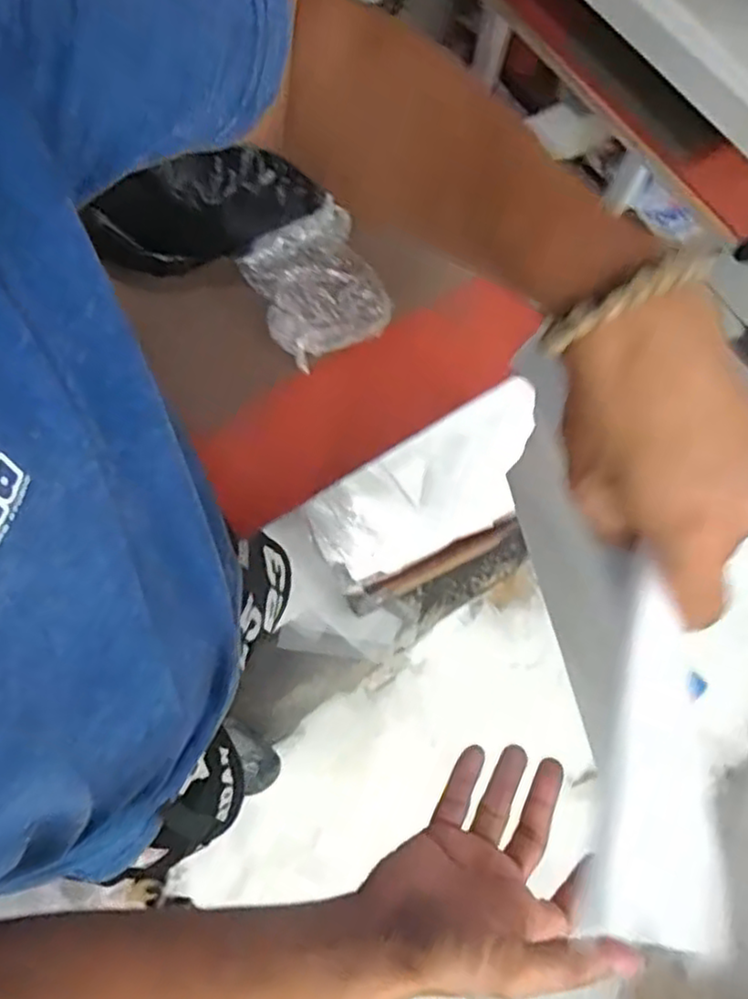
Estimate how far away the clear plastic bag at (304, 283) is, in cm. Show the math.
Endpoints: (283, 227), (345, 349)
Actual size ≈ 14.4 cm
Apparent size = √((345 − 283)² + (349 − 227)²) = 137 px
Focal length ≈ 680 px
Distance from the camera = focal length × actual size ÷ apparent size = 680 × 14.4 ÷ 137 = 71.5 cm
